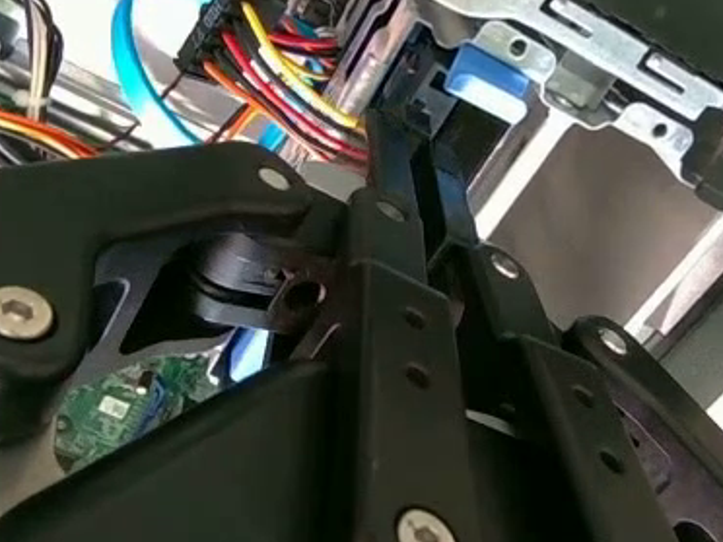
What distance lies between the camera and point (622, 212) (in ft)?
0.74

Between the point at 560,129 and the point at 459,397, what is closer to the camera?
the point at 459,397

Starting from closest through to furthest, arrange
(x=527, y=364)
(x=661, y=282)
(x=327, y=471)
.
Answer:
(x=327, y=471) → (x=527, y=364) → (x=661, y=282)

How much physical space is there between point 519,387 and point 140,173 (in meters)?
0.06

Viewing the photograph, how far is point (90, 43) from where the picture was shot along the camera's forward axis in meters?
0.31

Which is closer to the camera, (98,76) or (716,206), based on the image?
(716,206)

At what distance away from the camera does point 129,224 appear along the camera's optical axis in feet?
0.29

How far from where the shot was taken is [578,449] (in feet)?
0.28

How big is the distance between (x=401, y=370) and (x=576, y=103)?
3.82 inches

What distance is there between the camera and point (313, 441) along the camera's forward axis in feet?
0.26

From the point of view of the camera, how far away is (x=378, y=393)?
3.10 inches

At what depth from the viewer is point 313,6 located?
261mm

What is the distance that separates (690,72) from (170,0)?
21.7cm

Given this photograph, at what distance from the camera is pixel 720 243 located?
164 millimetres

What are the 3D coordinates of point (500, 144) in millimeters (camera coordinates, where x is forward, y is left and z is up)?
(168, -30, 28)

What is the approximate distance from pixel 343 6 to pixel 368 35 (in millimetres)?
89

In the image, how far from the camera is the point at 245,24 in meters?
0.16

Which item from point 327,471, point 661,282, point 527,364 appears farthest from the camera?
point 661,282

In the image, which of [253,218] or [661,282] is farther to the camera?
[661,282]

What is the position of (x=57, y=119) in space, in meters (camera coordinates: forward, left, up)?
(0.316, 0.128, 0.064)

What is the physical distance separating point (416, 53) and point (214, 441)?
0.11 m

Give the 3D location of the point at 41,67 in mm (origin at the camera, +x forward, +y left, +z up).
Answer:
(245, 105, 67)
